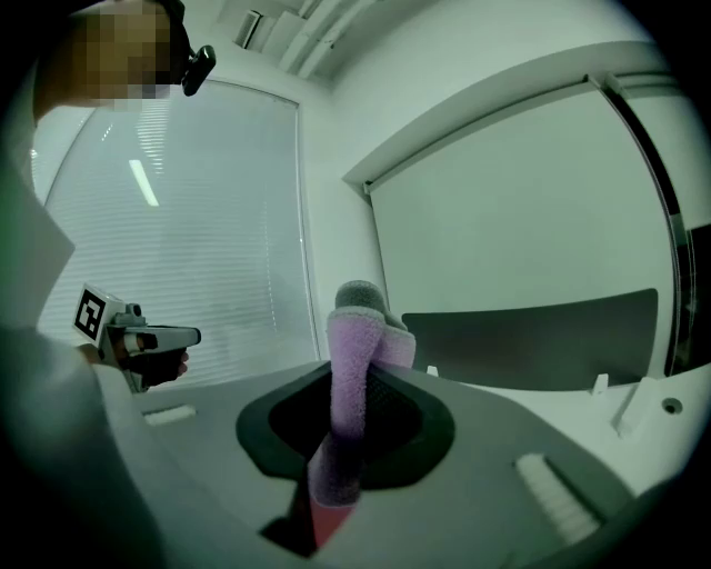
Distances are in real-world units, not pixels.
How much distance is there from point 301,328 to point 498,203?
0.88 metres

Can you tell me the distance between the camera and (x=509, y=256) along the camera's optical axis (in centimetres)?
46.1

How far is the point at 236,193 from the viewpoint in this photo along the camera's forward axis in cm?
52.6

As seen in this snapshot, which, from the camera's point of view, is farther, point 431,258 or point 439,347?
point 431,258

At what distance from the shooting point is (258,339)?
1.769ft

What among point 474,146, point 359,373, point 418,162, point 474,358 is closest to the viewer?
point 359,373

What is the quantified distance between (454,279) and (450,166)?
1.586ft

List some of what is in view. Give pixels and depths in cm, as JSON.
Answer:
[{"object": "cloth", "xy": [353, 332], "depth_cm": 8.9}]

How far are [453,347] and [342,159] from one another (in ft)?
3.50

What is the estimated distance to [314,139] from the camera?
0.77 metres

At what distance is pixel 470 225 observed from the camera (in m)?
0.56

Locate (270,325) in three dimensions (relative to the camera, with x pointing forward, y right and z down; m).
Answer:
(0.573, -0.307, 0.161)

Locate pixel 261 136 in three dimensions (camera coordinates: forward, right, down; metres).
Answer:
(0.589, -0.435, -0.687)

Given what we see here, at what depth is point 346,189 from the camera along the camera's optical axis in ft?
2.81

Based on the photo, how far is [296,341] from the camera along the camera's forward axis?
0.62 metres

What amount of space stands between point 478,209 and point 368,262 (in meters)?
0.56

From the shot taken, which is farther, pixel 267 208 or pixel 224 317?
pixel 267 208

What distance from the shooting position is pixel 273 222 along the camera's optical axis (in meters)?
0.62
